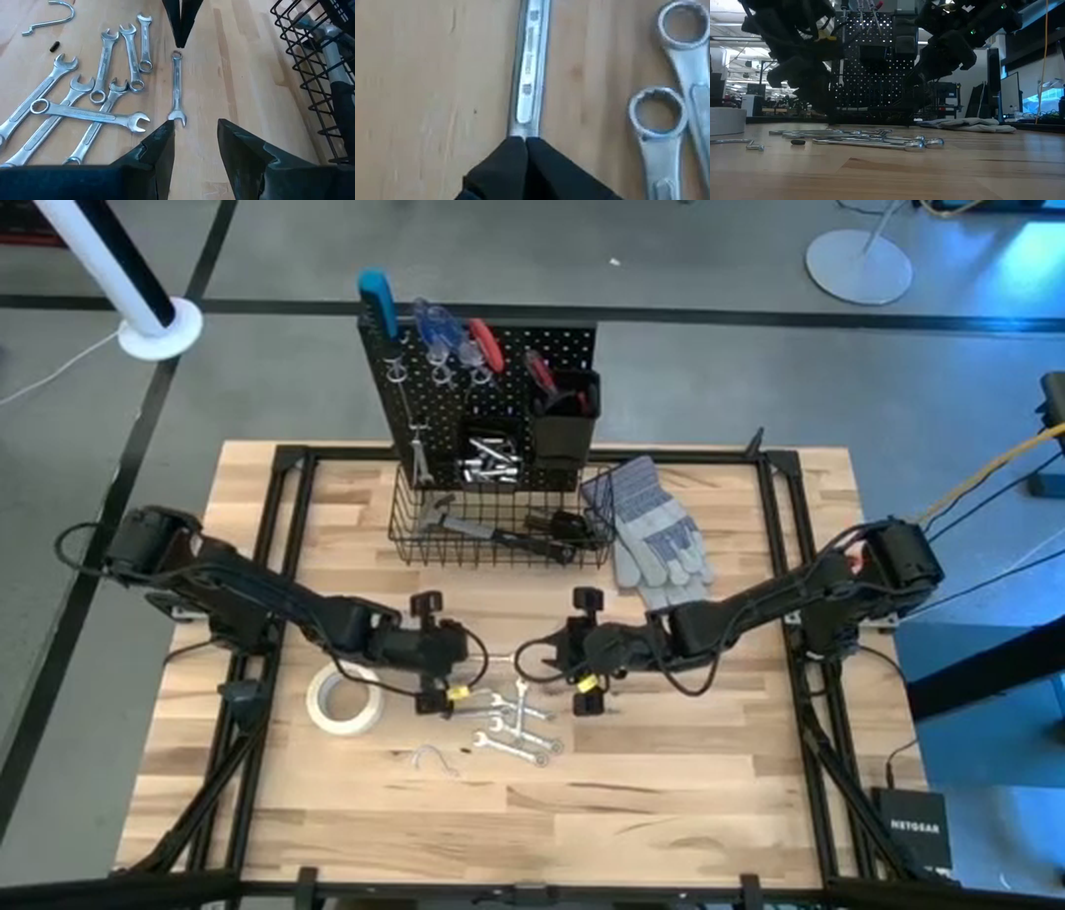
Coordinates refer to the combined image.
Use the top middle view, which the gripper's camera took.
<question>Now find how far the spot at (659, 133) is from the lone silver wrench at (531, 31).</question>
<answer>The spot at (659, 133) lies at a distance from the lone silver wrench at (531, 31) of about 5.4 centimetres.</answer>
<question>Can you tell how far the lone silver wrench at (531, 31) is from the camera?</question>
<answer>From where the picture was taken, the lone silver wrench at (531, 31) is about 14.9 centimetres away.</answer>
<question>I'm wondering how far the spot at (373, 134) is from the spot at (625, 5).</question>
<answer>The Euclidean distance from the spot at (625, 5) to the spot at (373, 134) measures 10.1 centimetres.</answer>
